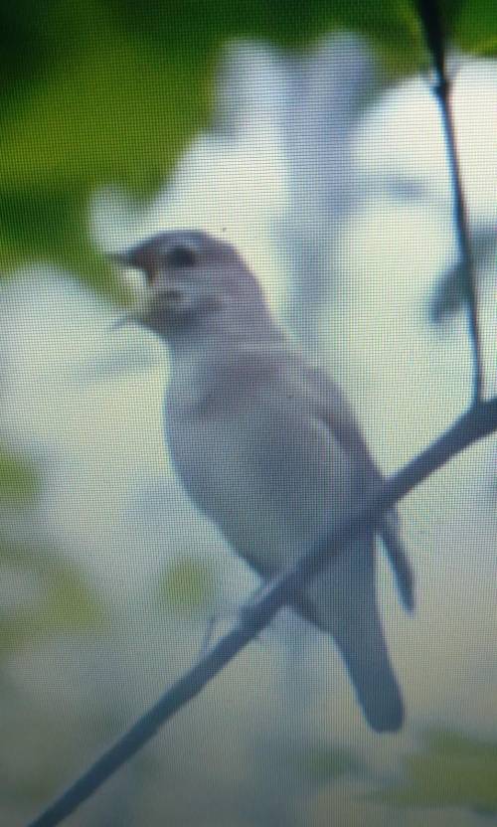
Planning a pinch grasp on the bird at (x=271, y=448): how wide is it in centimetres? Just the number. 5
